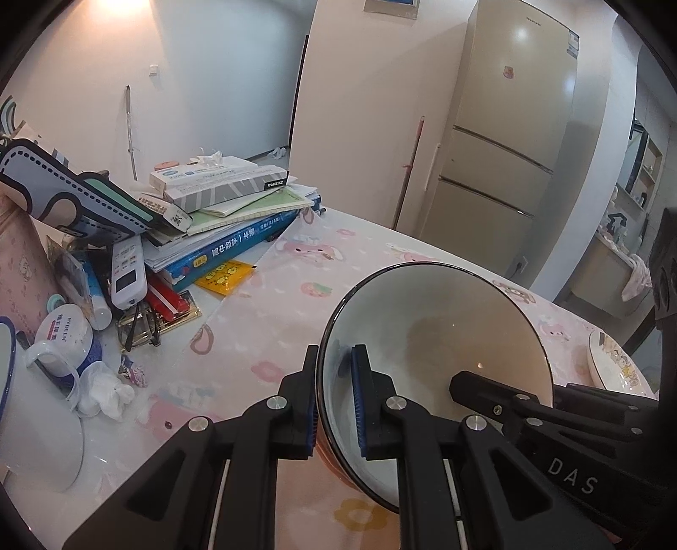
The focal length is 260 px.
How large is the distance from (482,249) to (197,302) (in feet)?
4.07

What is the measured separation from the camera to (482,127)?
2.659ft

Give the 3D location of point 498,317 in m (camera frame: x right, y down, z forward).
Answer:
(0.090, 0.018, 0.126)

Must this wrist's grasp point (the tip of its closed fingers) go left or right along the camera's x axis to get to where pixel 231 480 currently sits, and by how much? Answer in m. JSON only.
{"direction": "left", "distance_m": 0.025}

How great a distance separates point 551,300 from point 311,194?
5.268 feet

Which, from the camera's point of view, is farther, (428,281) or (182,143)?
(182,143)

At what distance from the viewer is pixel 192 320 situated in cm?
21.8

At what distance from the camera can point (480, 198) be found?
0.99m

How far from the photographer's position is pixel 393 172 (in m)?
1.46

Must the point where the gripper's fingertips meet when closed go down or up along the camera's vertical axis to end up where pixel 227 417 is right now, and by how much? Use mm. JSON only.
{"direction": "down", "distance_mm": 61}

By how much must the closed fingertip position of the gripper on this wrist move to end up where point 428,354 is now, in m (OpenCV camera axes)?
(0.053, 0.006, 0.012)

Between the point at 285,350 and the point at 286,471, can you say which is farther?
the point at 285,350

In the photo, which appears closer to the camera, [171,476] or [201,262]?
[171,476]

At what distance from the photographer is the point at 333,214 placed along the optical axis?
17.64 inches

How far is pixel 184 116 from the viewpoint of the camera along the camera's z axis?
5.480ft

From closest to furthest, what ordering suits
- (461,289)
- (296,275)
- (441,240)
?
(461,289) < (296,275) < (441,240)

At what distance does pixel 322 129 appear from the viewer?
144.1 centimetres

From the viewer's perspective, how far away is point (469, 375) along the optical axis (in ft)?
0.40

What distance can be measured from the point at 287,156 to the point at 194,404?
12.866ft

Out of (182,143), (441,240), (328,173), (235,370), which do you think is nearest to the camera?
(235,370)

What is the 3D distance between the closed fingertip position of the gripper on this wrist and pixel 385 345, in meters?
0.03

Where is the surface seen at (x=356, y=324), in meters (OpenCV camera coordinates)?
(0.008, 0.018, 0.120)

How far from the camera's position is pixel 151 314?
0.20 m

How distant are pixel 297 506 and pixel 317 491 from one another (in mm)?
18

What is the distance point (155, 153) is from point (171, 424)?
2347 millimetres

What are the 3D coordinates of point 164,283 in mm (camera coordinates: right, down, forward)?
(-184, -2, 232)

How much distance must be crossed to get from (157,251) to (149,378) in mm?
136
